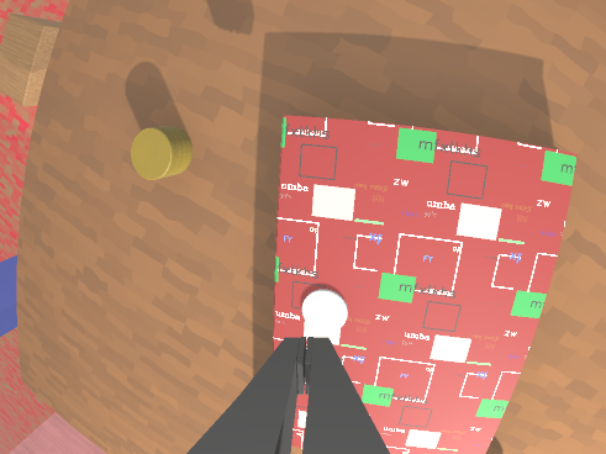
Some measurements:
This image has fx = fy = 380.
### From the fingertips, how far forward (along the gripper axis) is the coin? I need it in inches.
Approximately 1.9 inches

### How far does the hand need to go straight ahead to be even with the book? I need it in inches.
Approximately 1.4 inches

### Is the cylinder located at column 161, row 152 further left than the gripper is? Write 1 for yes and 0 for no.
1

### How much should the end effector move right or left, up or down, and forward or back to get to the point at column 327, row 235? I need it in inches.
Right by 0.3 inches; up by 1.7 inches; forward by 1.7 inches

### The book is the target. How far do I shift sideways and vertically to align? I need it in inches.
Right by 2.1 inches; up by 1.0 inches

